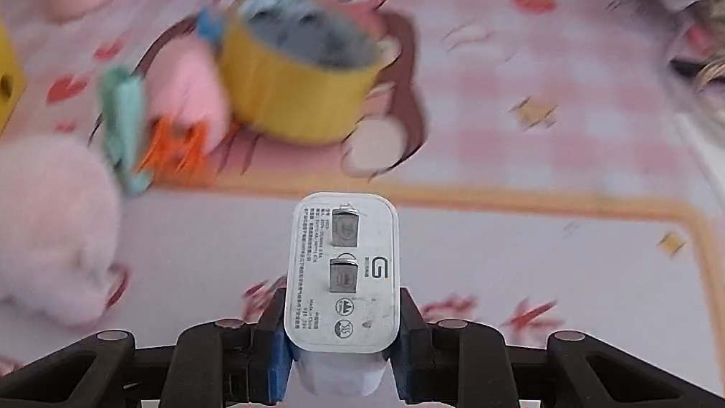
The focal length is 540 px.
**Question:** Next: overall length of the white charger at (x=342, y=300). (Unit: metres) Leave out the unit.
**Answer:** 0.048

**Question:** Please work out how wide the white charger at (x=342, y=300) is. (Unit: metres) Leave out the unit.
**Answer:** 0.025

